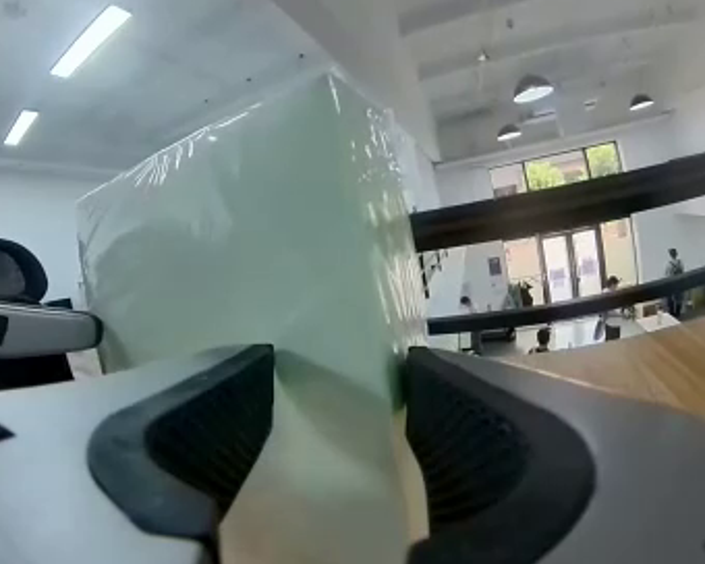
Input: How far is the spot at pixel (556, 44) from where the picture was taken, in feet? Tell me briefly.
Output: 12.3 feet.
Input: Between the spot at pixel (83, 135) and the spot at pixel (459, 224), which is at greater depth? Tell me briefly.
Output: the spot at pixel (83, 135)
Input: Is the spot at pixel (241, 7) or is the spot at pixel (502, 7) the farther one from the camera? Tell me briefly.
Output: the spot at pixel (502, 7)
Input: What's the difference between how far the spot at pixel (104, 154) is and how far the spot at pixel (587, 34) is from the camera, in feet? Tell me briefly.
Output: Something like 3.7 feet.
